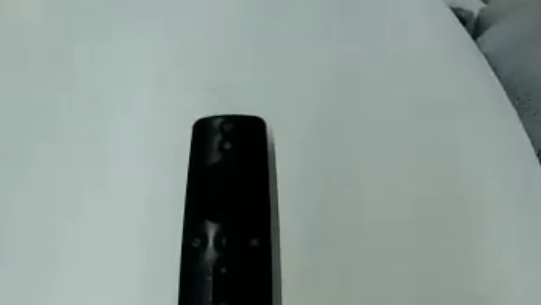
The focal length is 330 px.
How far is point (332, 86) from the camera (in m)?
0.19
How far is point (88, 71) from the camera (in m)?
0.20
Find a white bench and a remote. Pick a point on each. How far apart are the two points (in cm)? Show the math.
White bench: at (27, 138), depth ≈ 17.9 cm
Remote: at (229, 279), depth ≈ 11.7 cm
Difference across the image ≈ 14.6 cm
Depth difference = 17.9 − 11.7 = 6.2 cm
Straight-line distance = √(difference across the image² + depth difference²) = √(14.6² + 6.2²) = 15.9 cm
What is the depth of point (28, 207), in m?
0.16
